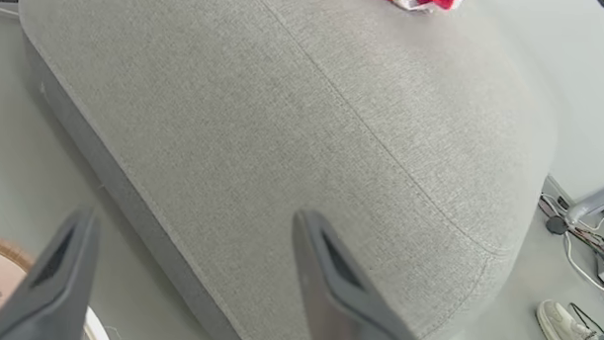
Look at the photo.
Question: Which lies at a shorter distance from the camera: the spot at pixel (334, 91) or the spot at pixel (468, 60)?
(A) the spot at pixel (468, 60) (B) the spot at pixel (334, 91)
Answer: (B)

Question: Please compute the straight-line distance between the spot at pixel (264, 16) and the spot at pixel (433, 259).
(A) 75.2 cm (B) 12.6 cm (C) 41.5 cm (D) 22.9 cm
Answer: (D)

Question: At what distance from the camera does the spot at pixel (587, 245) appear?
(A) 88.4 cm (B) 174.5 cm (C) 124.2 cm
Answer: (B)

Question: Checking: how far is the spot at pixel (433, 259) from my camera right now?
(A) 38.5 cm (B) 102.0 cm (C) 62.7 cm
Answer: (A)

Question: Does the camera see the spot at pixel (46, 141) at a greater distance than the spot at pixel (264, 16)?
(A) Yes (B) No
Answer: (A)

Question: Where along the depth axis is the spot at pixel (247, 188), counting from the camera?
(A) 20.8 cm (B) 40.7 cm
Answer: (B)

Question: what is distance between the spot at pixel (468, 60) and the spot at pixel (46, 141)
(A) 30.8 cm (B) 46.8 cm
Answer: (B)

